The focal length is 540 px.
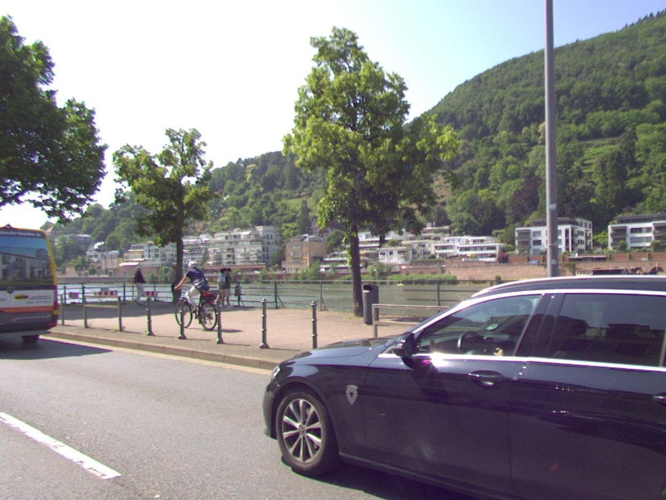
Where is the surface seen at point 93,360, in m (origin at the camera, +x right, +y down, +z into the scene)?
(-4.42, 2.01, 10.58)

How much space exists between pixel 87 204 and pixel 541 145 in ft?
94.3

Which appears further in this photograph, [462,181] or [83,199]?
[83,199]

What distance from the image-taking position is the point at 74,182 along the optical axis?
29.3 m

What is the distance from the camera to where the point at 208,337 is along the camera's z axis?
40.9ft

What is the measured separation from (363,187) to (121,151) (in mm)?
14334

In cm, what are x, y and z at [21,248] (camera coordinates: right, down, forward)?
(-647, -1, 1214)

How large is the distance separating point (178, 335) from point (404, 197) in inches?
250

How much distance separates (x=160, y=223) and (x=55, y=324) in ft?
44.7

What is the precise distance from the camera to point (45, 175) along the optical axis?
27853 millimetres

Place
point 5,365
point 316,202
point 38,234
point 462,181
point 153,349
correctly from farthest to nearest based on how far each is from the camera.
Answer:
point 316,202 > point 462,181 > point 38,234 > point 153,349 > point 5,365

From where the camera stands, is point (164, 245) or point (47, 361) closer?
point (47, 361)

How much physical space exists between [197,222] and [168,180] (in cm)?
226

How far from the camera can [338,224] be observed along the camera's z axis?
16.2 m

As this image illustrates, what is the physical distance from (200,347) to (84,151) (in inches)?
1016

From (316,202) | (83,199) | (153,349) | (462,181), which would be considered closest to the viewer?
(153,349)

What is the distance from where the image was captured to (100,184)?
31.2 metres

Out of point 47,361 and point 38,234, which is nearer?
point 47,361

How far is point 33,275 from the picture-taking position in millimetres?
12215

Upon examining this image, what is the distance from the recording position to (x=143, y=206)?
25701 mm

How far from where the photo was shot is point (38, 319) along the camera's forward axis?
40.2 feet

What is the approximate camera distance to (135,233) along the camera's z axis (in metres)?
26.0

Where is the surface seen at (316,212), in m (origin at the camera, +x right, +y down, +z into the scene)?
(-0.43, -1.07, 16.24)
